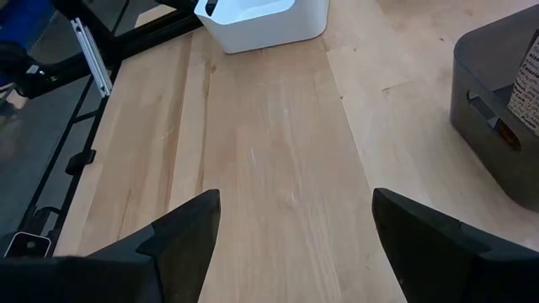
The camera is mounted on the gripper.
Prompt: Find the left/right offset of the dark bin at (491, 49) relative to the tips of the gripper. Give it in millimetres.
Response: Approximately 165 mm to the right.

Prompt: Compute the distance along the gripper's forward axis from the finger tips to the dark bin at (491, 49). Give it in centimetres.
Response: 13.5 cm ahead.

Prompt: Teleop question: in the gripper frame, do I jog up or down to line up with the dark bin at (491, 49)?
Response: It's up.

